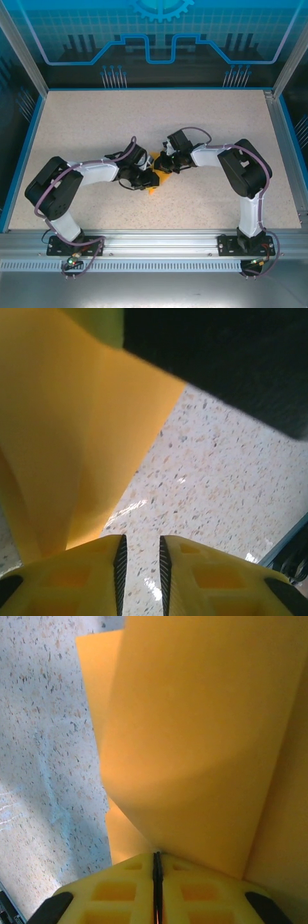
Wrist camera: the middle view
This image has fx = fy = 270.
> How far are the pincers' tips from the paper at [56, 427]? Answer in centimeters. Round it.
5
